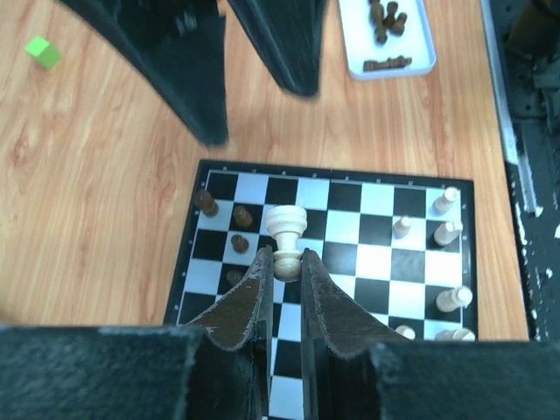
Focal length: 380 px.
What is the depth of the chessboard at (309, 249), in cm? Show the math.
Actual span ≈ 28.2 cm
Edges: (181, 241), (474, 260)
Span in the image = √((474 − 181)² + (260 − 241)²) = 294 px
Distance = focal length × actual span / span in the image = 380 × 28.2 / 294 = 36.4 cm
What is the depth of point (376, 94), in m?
0.436
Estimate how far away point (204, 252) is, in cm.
37.1
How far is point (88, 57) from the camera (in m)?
0.489
